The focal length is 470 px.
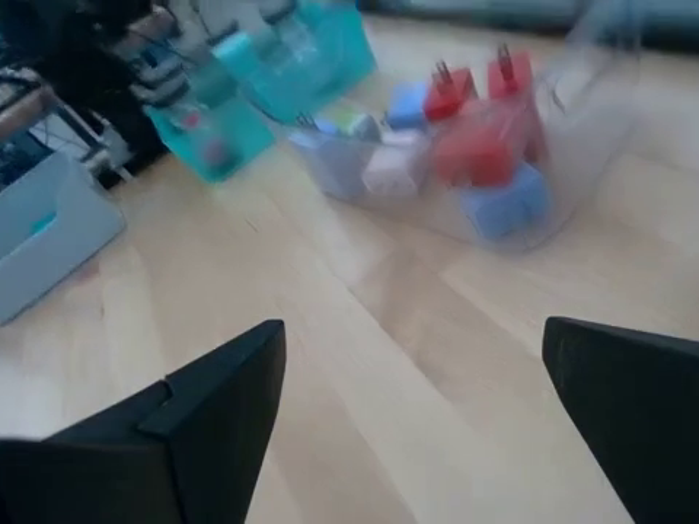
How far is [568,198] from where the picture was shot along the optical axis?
0.950 ft

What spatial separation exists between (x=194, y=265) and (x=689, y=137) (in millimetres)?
398

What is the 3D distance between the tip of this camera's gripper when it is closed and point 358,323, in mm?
197

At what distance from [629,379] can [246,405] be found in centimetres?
6.5

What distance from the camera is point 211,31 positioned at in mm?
581

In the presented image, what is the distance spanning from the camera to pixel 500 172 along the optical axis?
269mm

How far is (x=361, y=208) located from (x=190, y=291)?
168mm

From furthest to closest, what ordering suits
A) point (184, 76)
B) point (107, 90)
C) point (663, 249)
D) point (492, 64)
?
point (107, 90)
point (184, 76)
point (492, 64)
point (663, 249)

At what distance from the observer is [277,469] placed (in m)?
0.262

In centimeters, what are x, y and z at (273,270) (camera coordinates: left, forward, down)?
(6.1, 38.5, 0.6)

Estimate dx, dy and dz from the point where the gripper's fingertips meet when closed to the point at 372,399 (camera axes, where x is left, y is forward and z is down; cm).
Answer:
(0.4, 15.4, 5.9)

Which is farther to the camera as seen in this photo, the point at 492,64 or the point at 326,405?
the point at 492,64

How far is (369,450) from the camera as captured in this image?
0.799 ft

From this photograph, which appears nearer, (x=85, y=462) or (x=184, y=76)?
(x=85, y=462)

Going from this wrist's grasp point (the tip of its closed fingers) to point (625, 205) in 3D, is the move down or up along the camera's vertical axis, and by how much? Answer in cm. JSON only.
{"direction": "up", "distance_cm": 5.0}

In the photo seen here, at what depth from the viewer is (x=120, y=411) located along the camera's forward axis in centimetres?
6.7

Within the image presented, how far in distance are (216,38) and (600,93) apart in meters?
0.474

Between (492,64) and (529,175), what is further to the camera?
(492,64)

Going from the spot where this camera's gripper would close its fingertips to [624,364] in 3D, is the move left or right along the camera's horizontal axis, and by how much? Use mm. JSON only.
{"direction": "right", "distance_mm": 29}

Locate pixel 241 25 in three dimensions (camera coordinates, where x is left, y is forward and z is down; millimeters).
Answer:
(126, 556, -277)

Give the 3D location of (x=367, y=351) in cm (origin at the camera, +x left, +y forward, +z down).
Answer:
(-1.1, 28.6, 5.4)

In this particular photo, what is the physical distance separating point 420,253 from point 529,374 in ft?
0.382

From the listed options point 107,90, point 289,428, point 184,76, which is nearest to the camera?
point 289,428

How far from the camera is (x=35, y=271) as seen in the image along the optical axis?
535 millimetres

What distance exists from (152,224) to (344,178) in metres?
0.276

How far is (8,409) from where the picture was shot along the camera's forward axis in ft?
1.404

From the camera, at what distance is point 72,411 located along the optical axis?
0.384 meters
